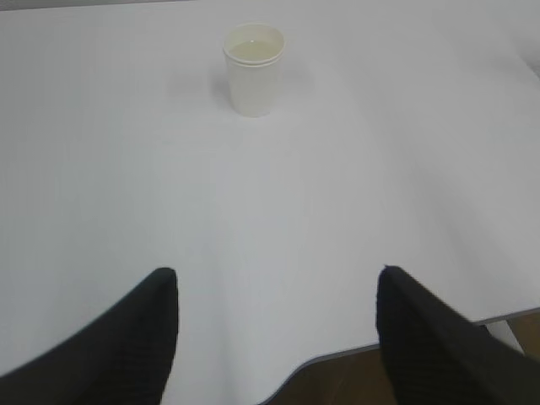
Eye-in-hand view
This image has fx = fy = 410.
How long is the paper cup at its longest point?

10.5 centimetres

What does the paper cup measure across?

5.6 centimetres

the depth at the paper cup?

43.9 centimetres

